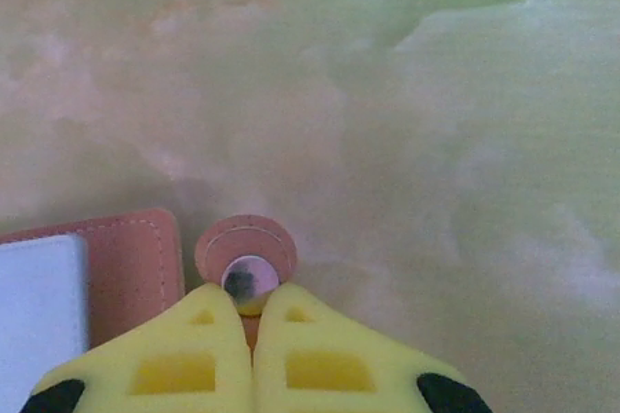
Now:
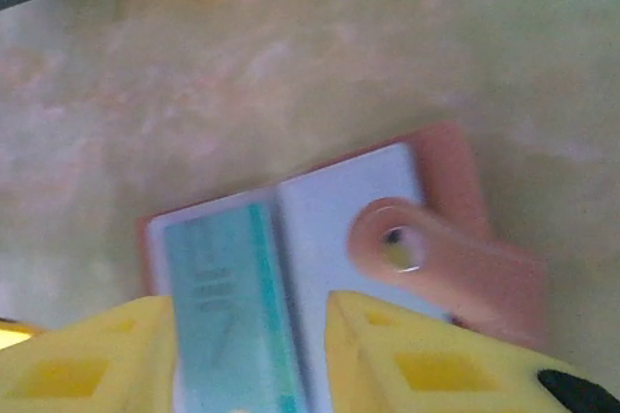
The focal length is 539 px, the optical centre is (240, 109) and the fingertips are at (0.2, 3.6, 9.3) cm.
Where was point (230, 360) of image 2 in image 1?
out of view
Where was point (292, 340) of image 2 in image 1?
out of view
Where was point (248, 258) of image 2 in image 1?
out of view
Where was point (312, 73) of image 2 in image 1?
[3, 99]
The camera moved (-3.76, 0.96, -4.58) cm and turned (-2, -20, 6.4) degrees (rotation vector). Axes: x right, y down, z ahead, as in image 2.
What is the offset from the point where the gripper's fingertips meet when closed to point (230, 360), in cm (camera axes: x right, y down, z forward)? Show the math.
Match in image 1: out of view, so can't triangulate
Estimated depth ≈ 19.6 cm
Right of the camera = (x − centre x) × depth / focal length = (230 − 240) × 19.6 / 539 = -0.4 cm
Down from the camera = (y − centre y) × depth / focal length = (360 − 109) × 19.6 / 539 = 9.1 cm
Offset = (right, down, depth) − fingertips = (-0.4, 9.1, 19.6) − (0.2, 3.6, 9.3) = (-0.6, 5.5, 10.3) cm
Would closing now pinch that exact spot? no
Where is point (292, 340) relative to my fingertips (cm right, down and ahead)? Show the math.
Match in image 1: out of view, so can't triangulate
Estimated depth ≈ 18.1 cm
Right of the camera = (x − centre x) × depth / focal length = (292 − 240) × 18.1 / 539 = 1.7 cm
Down from the camera = (y − centre y) × depth / focal length = (340 − 109) × 18.1 / 539 = 7.8 cm
Offset = (right, down, depth) − fingertips = (1.7, 7.8, 18.1) − (0.2, 3.6, 9.3) = (1.5, 4.2, 8.8) cm
Would closing now pinch that exact spot? no
